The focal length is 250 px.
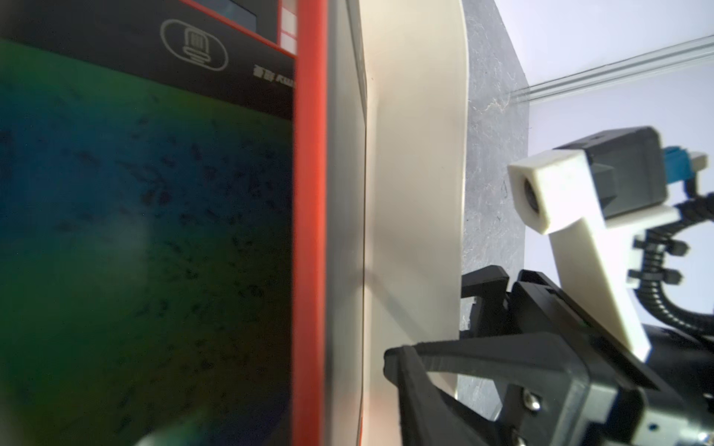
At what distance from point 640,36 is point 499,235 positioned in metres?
0.505

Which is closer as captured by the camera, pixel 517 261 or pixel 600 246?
pixel 600 246

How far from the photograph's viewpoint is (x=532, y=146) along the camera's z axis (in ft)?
2.398

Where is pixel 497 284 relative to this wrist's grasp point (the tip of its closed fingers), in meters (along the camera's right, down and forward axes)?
(0.082, -0.014, 0.054)

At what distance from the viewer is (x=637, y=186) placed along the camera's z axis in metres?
0.103

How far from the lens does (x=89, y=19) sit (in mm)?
68

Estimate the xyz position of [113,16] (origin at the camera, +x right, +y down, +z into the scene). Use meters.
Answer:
(-0.069, -0.053, 0.070)

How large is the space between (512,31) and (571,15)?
99 millimetres

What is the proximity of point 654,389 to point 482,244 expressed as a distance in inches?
13.79

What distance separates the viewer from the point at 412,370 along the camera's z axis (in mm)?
78

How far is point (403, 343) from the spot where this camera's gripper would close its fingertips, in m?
0.052

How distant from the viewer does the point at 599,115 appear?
0.641 meters

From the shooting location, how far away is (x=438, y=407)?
0.217ft

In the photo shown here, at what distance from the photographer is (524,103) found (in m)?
0.628

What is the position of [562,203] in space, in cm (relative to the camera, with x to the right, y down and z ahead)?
(8.6, -0.7, 10.6)

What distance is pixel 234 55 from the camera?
3.56 inches

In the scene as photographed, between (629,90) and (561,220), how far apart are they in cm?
81.0

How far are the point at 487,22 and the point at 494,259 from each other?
37.4cm

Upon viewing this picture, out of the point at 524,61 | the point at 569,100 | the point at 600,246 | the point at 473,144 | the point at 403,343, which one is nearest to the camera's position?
the point at 600,246

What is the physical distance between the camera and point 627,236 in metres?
0.107

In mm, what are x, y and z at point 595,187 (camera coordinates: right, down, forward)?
(98, -13, 105)

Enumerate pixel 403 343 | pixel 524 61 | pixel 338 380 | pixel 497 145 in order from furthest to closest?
pixel 524 61
pixel 497 145
pixel 403 343
pixel 338 380

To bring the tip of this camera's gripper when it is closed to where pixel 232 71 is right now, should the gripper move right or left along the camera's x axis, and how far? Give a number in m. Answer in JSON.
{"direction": "left", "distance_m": 0.048}

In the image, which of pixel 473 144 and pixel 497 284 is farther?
pixel 473 144

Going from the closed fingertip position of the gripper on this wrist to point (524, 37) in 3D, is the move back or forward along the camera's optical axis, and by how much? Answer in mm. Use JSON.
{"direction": "forward", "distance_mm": 429}

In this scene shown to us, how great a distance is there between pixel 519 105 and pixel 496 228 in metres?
0.312

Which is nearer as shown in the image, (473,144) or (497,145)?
(473,144)
